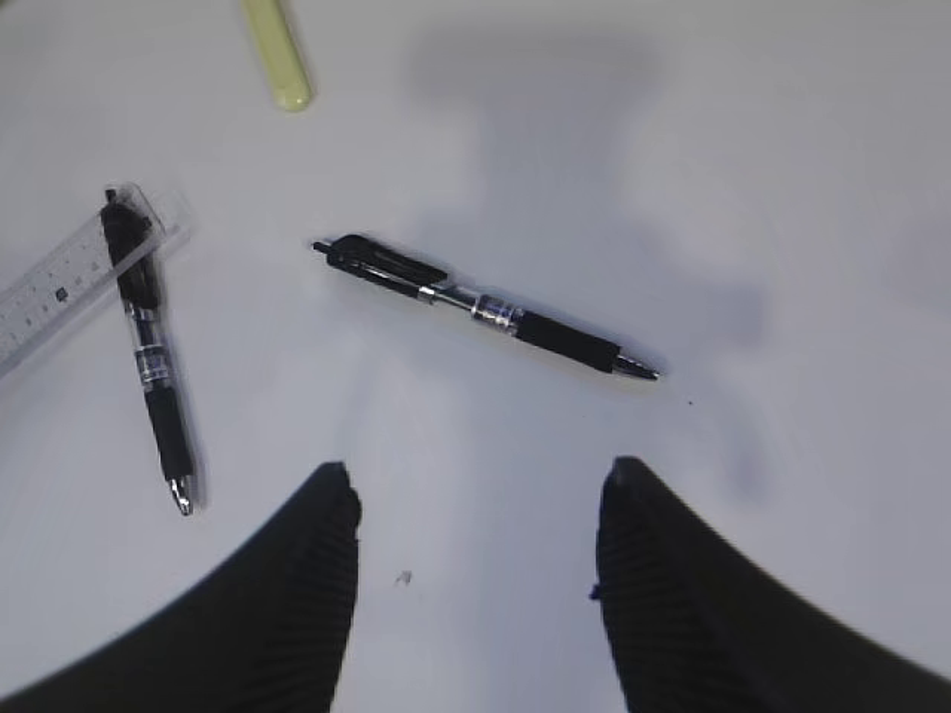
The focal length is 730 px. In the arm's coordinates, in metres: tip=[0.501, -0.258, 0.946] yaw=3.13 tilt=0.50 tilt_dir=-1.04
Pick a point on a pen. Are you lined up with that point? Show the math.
Pen: at (358, 256)
Spot straight below the gripper: (576, 394)
Gap right in the picture ≈ -0.088 m
Gap up in the picture ≈ 0.055 m
Picture right, in the arm's axes = (cos(yaw), sin(yaw)) = (cos(3.13), sin(3.13)) = (-1.000, 0.012)
Picture up, in the arm's axes = (-sin(yaw), cos(yaw)) = (-0.012, -1.000)
Move = gap right · picture right + gap up · picture up = -0.088 · (-1.000, 0.012) + 0.055 · (-0.012, -1.000) = (0.087, -0.056) m
Target = tip + move = (0.501, -0.258) + (0.087, -0.056) = (0.588, -0.314) m
Length of the move = √(0.087² + (-0.056)²) = 0.103 m
Lined up (within 0.02 m)? 0.103 ≥ 0.02, so no
